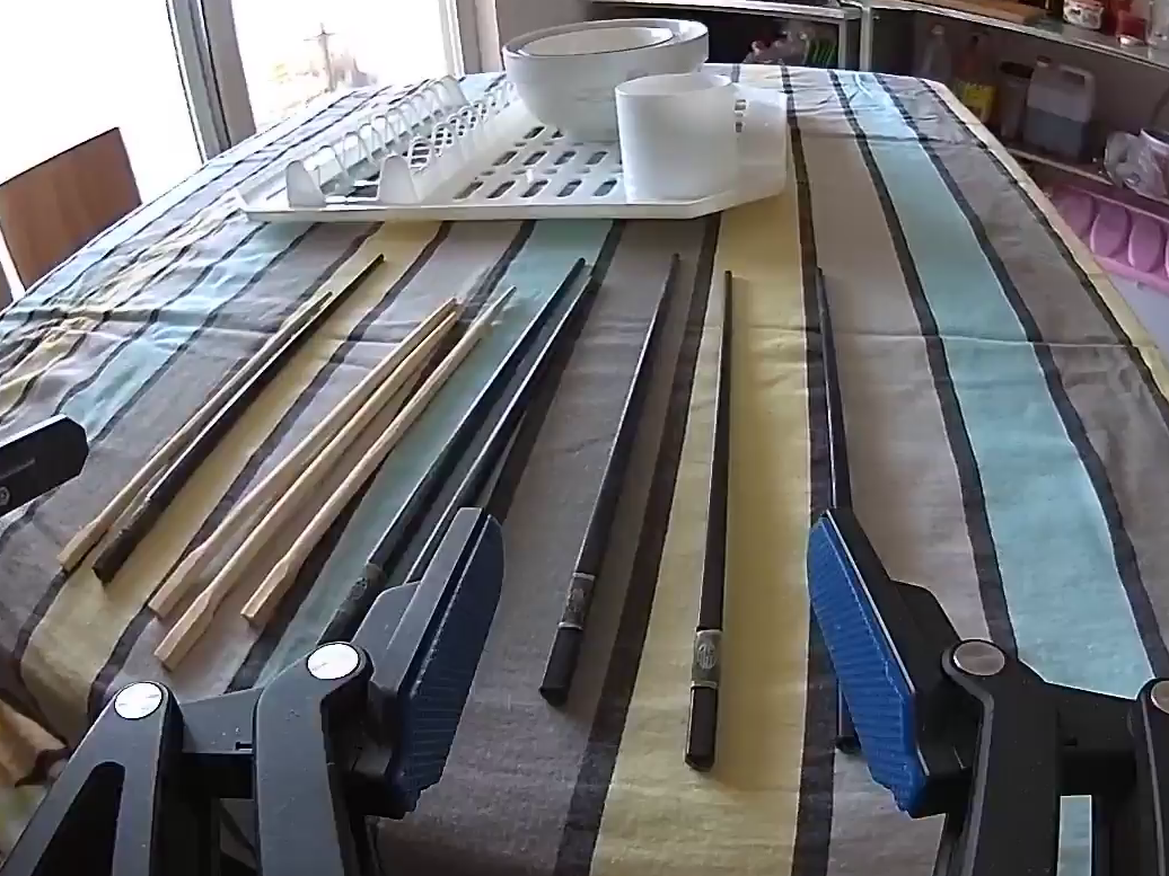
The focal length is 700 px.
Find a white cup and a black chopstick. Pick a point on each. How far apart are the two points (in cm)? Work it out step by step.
White cup: pixel (677, 121), depth ~ 36.1 cm
Black chopstick: pixel (564, 655), depth ~ 16.9 cm
Offset in the image plane ~ 20.7 cm
Depth offset = 36.1 - 16.9 = 19.2 cm
Distance = sqrt(offset in the image plane**2 + depth offset**2) = sqrt(20.7**2 + 19.2**2) = 28.2 cm
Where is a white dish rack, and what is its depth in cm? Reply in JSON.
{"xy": [458, 151], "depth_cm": 46.7}
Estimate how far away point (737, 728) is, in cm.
15.2
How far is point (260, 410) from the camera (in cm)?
26.2
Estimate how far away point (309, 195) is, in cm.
42.6
